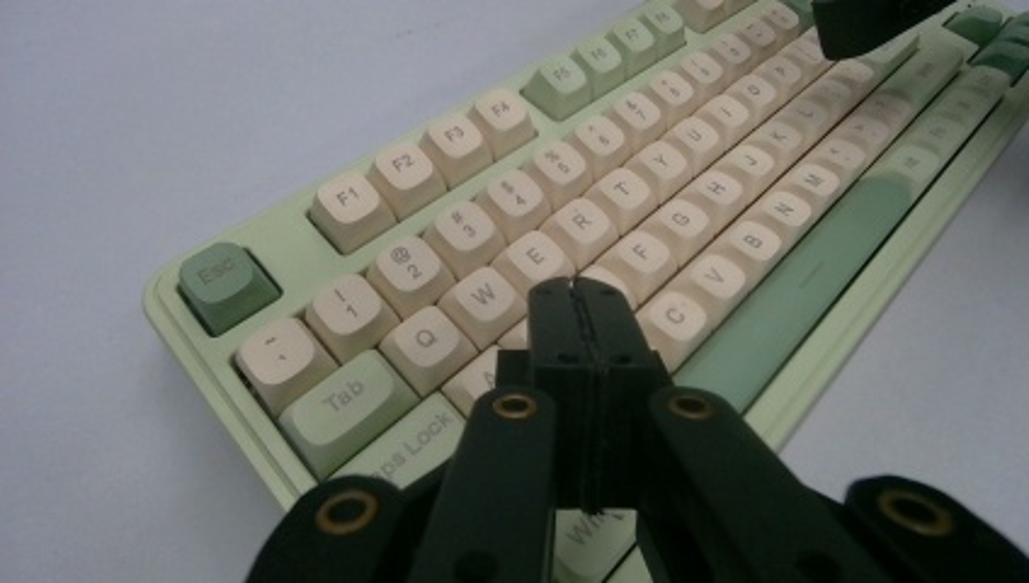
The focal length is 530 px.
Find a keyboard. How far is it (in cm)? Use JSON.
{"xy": [367, 183], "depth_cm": 14.6}
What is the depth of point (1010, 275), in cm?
18.8
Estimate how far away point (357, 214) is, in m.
0.142
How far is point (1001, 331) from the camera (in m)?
0.175
